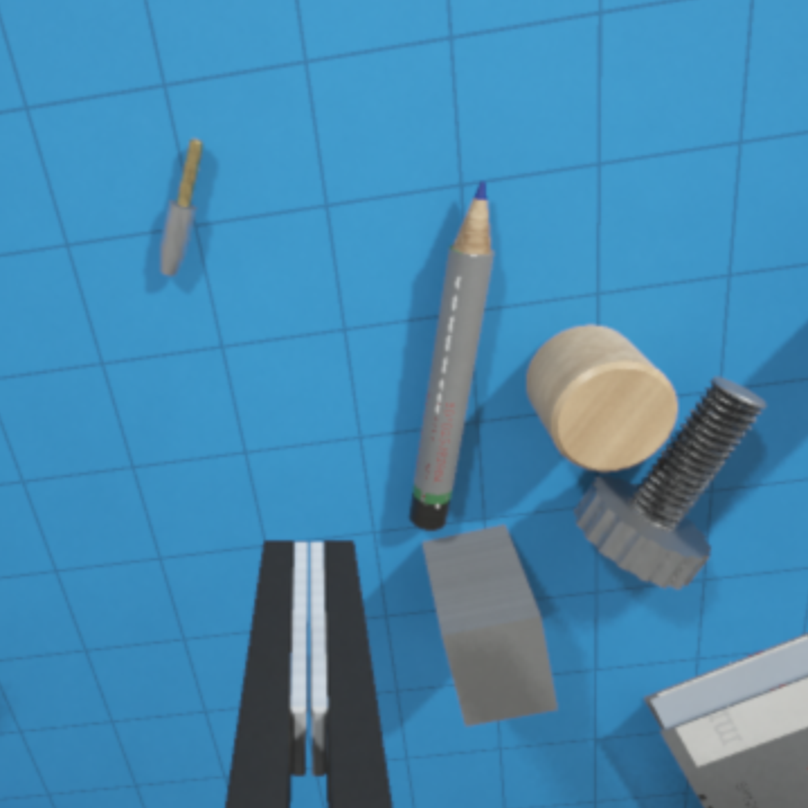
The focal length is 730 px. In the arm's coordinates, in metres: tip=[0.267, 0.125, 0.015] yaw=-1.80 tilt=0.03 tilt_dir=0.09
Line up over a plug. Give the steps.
Plug: at (181, 214)
Going straight down, the gripper lands at: (312, 347)
Offset right in the picture ≈ -0.035 m
Offset up in the picture ≈ 0.042 m
Picture right, in the arm's axes = (cos(yaw), sin(yaw)) = (cos(-1.80), sin(-1.80)) = (-0.227, -0.974)
Picture up, in the arm's axes = (-sin(yaw), cos(yaw)) = (0.974, -0.227)
Move = offset right × picture right + offset up × picture up = -0.035 × (-0.227, -0.974) + 0.042 × (0.974, -0.227) = (0.049, 0.025) m
New position = tip + move = (0.267, 0.125) + (0.049, 0.025) = (0.316, 0.150) m
Distance to move = √(0.049² + 0.025²) = 0.055 m
Lined up to begin with (within 0.02 m)? 0.055 ≥ 0.02, so no
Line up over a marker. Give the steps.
Marker: at (453, 365)
Going straight down, the gripper lands at: (312, 347)
Offset right in the picture ≈ 0.041 m
Offset up in the picture ≈ -0.001 m
Picture right, in the arm's axes = (cos(yaw), sin(yaw)) = (cos(-1.80), sin(-1.80)) = (-0.227, -0.974)
Picture up, in the arm's axes = (-sin(yaw), cos(yaw)) = (0.974, -0.227)
Move = offset right × picture right + offset up × picture up = 0.041 × (-0.227, -0.974) + (-0.001) × (0.974, -0.227) = (-0.010, -0.040) m
New position = tip + move = (0.267, 0.125) + (-0.010, -0.040) = (0.257, 0.085) m
Distance to move = √((-0.010)² + (-0.040)²) = 0.041 m
Lined up to begin with (within 0.02 m)? 0.041 ≥ 0.02, so no
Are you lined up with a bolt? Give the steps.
Bolt: at (669, 491)
Going straight down, the gripper lands at: (312, 347)
Offset right in the picture ≈ 0.106 m
Offset up in the picture ≈ -0.035 m
Picture right, in the arm's axes = (cos(yaw), sin(yaw)) = (cos(-1.80), sin(-1.80)) = (-0.227, -0.974)
Picture up, in the arm's axes = (-sin(yaw), cos(yaw)) = (0.974, -0.227)
Move = offset right × picture right + offset up × picture up = 0.106 × (-0.227, -0.974) + (-0.035) × (0.974, -0.227) = (-0.058, -0.095) m
New position = tip + move = (0.267, 0.125) + (-0.058, -0.095) = (0.209, 0.030) m
Distance to move = √((-0.058)² + (-0.095)²) = 0.111 m
Lined up (within 0.02 m)? 0.111 ≥ 0.02, so no
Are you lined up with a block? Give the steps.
Block: at (489, 626)
Going straight down, the gripper lands at: (312, 347)
Offset right in the picture ≈ 0.052 m
Offset up in the picture ≈ -0.069 m
Picture right, in the arm's axes = (cos(yaw), sin(yaw)) = (cos(-1.80), sin(-1.80)) = (-0.227, -0.974)
Picture up, in the arm's axes = (-sin(yaw), cos(yaw)) = (0.974, -0.227)
Move = offset right × picture right + offset up × picture up = 0.052 × (-0.227, -0.974) + (-0.069) × (0.974, -0.227) = (-0.079, -0.035) m
New position = tip + move = (0.267, 0.125) + (-0.079, -0.035) = (0.188, 0.090) m
Distance to move = √((-0.079)² + (-0.035)²) = 0.086 m
Lined up (within 0.02 m)? 0.086 ≥ 0.02, so no
